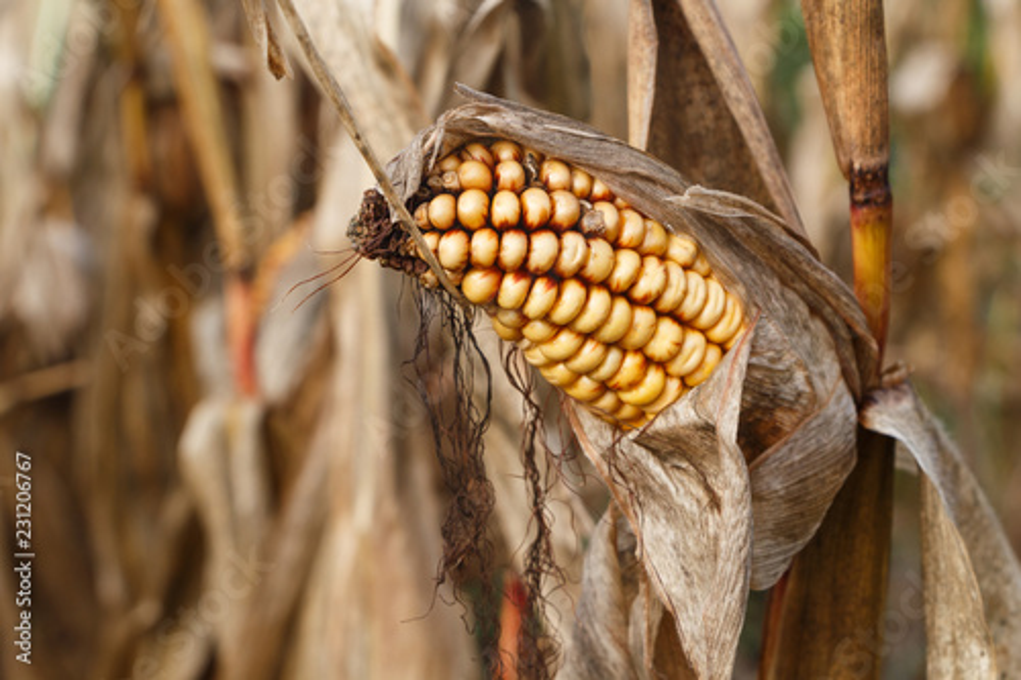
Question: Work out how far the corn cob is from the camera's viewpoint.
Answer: 31.4 cm

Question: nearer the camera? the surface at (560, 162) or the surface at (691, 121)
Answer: the surface at (560, 162)

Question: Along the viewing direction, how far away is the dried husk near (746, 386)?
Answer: 34.2 cm

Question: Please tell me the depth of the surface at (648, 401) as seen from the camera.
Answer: 33.6 cm

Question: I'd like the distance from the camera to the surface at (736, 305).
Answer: 33.9 cm

